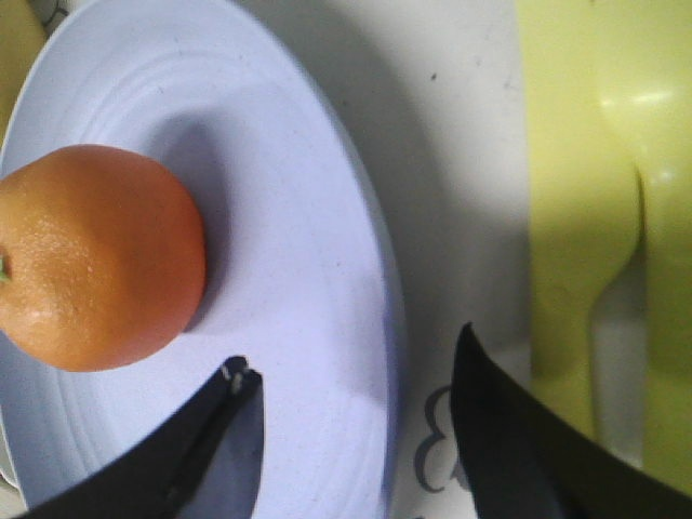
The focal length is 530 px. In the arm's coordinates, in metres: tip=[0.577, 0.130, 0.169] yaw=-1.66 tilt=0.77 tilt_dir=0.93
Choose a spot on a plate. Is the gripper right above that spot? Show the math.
Plate: at (184, 83)
Where the gripper would land: (428, 368)
Offset right in the picture ≈ -0.091 m
Offset up in the picture ≈ 0.092 m
Picture right, in the arm's axes = (cos(yaw), sin(yaw)) = (cos(-1.66), sin(-1.66)) = (-0.089, -0.996)
Picture up, in the arm's axes = (-sin(yaw), cos(yaw)) = (0.996, -0.089)
Move = offset right × picture right + offset up × picture up = -0.091 × (-0.089, -0.996) + 0.092 × (0.996, -0.089) = (0.100, 0.082) m
Target = tip + move = (0.577, 0.130) + (0.100, 0.082) = (0.677, 0.212) m
Length of the move = √(0.100² + 0.082²) = 0.129 m
Lined up (within 0.02 m)? 0.129 ≥ 0.02, so no
